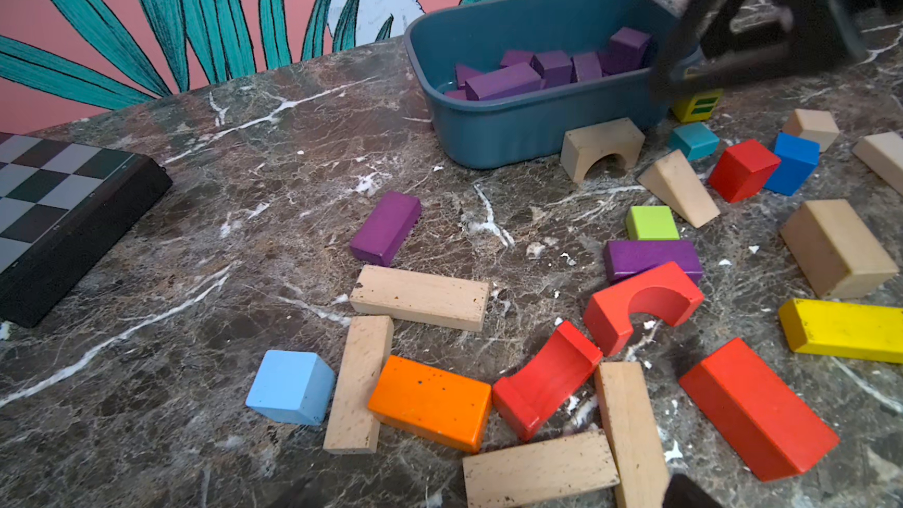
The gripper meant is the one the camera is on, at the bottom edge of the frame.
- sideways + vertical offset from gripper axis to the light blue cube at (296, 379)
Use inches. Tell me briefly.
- Shift 4.0 in to the left and 1.3 in down.
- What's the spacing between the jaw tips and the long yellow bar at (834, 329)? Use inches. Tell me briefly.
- That's about 9.4 in.
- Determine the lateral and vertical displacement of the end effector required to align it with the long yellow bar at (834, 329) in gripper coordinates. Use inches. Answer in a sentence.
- Move the gripper 8.1 in to the right and 1.0 in down.
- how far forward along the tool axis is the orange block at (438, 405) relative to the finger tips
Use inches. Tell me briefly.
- Close to 2.9 in.
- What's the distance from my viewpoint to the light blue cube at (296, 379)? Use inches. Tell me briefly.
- Looks like 7.3 in.
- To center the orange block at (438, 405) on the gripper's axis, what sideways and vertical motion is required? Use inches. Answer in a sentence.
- The gripper should go 1.0 in to the left and 1.5 in down.
